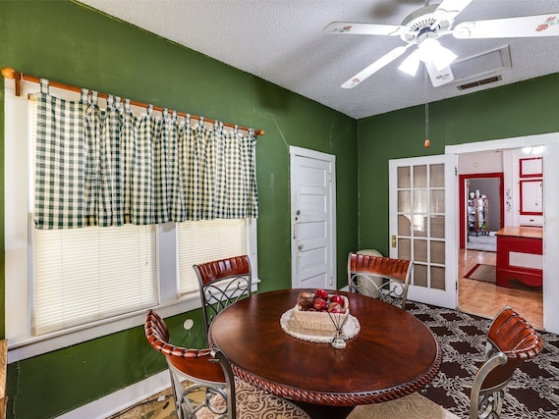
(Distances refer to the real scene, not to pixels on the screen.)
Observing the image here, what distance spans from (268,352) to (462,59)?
2.85m

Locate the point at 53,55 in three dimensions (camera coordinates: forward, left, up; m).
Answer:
(1.67, 1.39, 0.94)

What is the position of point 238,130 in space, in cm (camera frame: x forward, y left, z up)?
(260, 39, 73)

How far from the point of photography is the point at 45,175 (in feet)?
5.08

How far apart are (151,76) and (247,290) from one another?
6.44 feet

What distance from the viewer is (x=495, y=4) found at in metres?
1.86

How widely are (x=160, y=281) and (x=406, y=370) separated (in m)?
1.72

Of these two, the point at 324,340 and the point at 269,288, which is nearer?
the point at 324,340

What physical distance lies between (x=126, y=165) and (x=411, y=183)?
3.53 metres

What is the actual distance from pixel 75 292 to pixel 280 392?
1516 mm

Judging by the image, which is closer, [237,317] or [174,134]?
[237,317]

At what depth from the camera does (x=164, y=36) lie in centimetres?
215

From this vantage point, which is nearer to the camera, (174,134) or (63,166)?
(63,166)

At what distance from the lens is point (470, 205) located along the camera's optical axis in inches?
375

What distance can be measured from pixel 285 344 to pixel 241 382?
1266 millimetres

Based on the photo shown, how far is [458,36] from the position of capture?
1547mm

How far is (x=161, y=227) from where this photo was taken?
6.90ft

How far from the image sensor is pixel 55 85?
5.23ft

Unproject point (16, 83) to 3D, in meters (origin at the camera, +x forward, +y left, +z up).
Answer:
(1.50, 1.46, 0.70)

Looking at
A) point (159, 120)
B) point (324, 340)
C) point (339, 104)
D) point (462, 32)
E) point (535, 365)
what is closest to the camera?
point (324, 340)

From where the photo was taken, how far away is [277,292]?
201 centimetres

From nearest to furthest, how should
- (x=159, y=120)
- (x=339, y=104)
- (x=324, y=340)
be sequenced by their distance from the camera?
1. (x=324, y=340)
2. (x=159, y=120)
3. (x=339, y=104)

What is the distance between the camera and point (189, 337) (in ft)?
7.49
